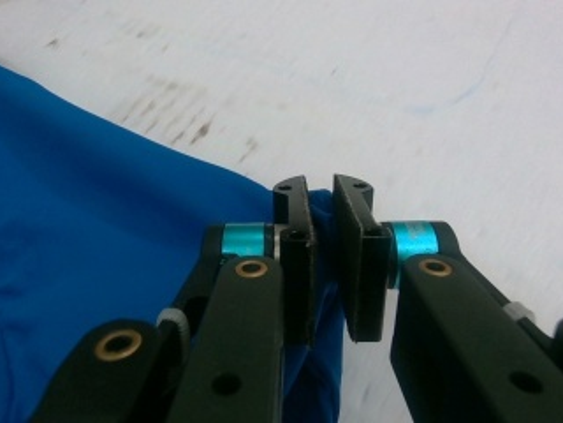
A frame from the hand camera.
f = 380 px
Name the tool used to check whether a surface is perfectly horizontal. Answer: A spirit level
Where along the depth axis is the blue cloth located at column 41, row 192, counting from the camera? Answer: 18.6 centimeters
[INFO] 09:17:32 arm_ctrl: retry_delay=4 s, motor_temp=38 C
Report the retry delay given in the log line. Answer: The retry delay is 4 s.
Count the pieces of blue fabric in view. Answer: One
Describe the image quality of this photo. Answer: The photo is a little soft and low in resolution, but the main things in it are clear.
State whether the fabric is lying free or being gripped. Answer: Gripped at its edge
